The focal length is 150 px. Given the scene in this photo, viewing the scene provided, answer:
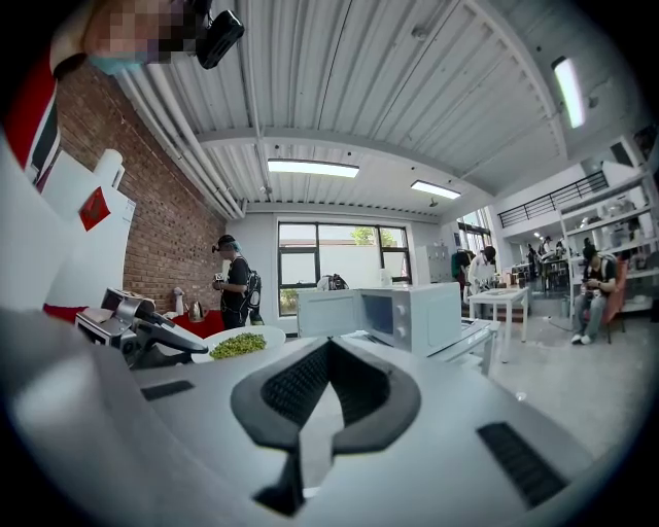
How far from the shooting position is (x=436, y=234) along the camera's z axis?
3.56 meters

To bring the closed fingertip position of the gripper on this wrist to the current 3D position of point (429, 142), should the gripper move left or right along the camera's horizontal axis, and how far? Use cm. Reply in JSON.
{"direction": "right", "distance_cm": 120.1}

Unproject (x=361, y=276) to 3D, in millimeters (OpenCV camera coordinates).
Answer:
(636, 356, 3247)

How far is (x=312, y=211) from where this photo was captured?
9.648 feet

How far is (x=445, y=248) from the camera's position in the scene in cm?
308.2

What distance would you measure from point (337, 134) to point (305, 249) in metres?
2.16

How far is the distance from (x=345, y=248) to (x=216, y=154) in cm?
273.8

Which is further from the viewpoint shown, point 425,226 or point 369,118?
point 425,226

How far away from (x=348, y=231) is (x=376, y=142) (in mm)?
2007

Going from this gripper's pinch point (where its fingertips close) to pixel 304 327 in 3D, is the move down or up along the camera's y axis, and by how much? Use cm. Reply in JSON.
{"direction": "down", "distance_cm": 23.3}

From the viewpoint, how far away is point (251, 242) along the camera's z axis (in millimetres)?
2769

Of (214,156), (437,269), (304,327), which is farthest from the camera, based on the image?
(437,269)

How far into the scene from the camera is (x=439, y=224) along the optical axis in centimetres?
359.1

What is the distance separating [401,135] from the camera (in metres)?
1.40

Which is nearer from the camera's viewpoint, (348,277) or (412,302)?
(412,302)

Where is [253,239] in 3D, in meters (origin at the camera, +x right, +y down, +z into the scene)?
(-1.505, -0.392, 2.783)

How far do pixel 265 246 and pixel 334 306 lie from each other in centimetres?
253.1

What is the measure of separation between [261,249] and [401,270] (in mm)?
3059

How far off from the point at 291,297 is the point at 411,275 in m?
2.72

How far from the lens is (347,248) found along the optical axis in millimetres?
3291

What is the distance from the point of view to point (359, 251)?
3330 mm

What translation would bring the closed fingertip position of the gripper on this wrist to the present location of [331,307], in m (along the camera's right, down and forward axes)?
(0.002, 0.162, 0.575)

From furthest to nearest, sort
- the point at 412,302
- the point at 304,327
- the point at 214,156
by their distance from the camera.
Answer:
1. the point at 214,156
2. the point at 304,327
3. the point at 412,302

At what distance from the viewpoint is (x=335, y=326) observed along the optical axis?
66.9cm

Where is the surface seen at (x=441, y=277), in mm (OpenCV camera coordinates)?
(2338, 381, 2912)

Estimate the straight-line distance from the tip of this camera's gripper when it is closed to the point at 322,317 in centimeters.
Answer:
58.7
